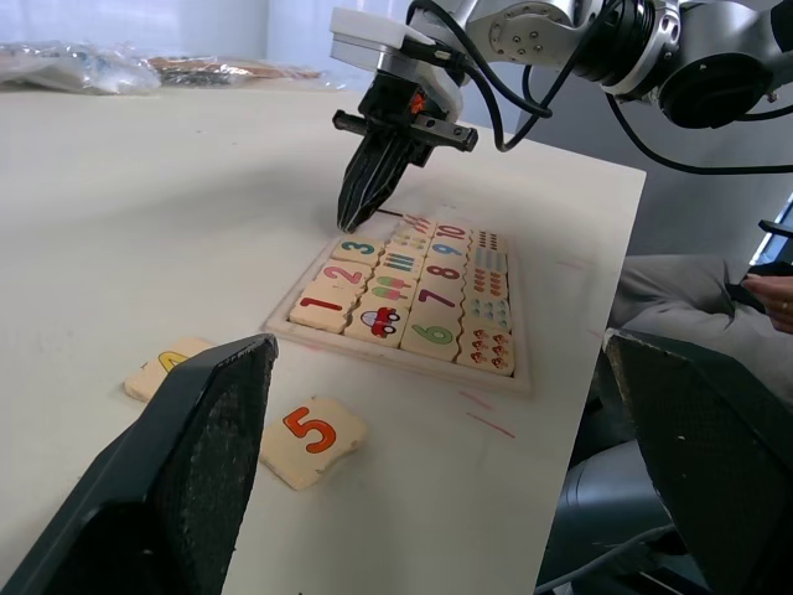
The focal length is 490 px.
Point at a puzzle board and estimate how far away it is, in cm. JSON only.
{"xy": [423, 298], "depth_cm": 27.5}
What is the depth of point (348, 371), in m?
0.215
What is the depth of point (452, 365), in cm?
22.9
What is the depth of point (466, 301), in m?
0.281
